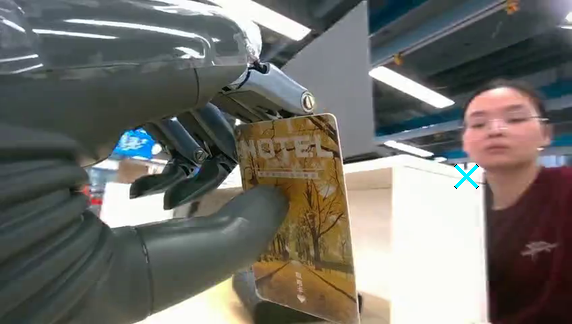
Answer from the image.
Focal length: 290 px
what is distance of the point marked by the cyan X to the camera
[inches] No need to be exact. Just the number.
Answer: 19
